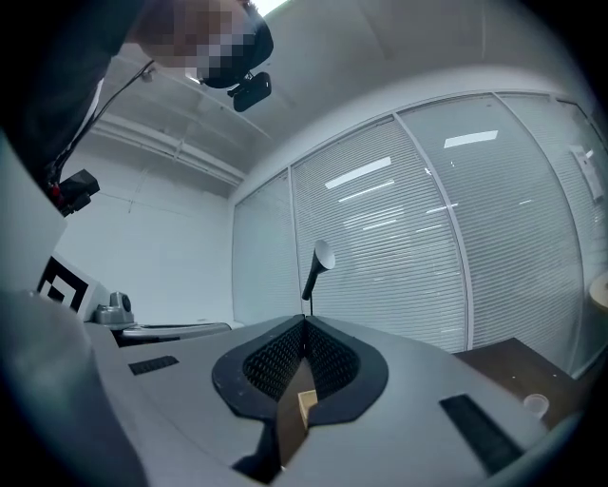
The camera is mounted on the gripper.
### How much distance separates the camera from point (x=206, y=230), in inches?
Roughly 66.1 in from the viewpoint.

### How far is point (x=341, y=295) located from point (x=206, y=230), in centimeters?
~179.8 cm

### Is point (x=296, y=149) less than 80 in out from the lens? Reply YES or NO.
YES

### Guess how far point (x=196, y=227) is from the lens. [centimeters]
The depth is 158.9 cm.

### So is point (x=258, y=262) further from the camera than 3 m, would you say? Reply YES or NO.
NO

